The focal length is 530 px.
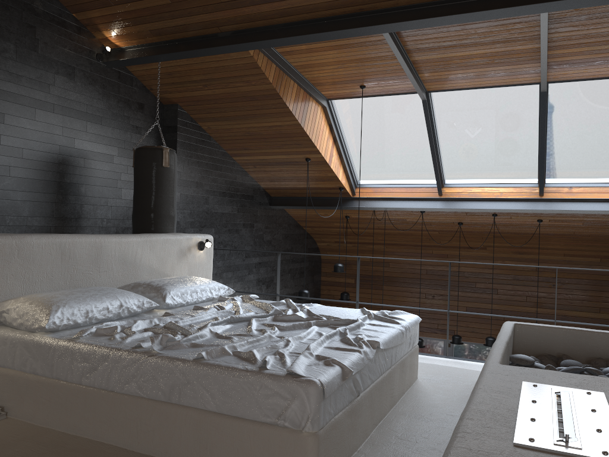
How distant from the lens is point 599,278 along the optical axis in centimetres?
856

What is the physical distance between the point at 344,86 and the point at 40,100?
3358 mm

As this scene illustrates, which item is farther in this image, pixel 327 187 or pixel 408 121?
pixel 327 187

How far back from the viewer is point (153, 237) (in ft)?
13.3

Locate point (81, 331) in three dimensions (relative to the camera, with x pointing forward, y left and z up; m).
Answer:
(2.59, 1.10, -0.51)

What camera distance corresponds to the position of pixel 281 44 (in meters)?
4.70

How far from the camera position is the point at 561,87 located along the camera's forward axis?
593 centimetres

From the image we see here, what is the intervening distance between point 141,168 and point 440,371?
11.0ft

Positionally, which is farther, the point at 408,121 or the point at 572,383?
the point at 408,121

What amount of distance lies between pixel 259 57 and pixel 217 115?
1311 mm

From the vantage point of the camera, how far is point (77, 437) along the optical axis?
2432 mm

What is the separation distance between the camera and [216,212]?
7144 millimetres

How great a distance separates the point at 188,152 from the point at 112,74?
132 cm

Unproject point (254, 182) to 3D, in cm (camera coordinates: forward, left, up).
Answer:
(807, 76, 68)

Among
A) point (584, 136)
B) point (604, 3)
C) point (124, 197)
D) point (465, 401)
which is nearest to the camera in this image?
point (465, 401)

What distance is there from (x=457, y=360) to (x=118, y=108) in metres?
4.34

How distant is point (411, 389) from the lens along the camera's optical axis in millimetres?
3318

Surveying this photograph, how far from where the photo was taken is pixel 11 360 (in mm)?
2665

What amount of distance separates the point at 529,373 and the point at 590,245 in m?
6.65

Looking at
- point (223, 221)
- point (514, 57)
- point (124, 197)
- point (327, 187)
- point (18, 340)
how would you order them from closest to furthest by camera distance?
point (18, 340) → point (514, 57) → point (124, 197) → point (223, 221) → point (327, 187)

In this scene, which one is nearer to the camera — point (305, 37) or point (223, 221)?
point (305, 37)

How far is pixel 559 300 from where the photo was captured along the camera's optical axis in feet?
28.8

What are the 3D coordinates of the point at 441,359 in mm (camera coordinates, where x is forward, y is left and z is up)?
(4909, -1276, -1231)
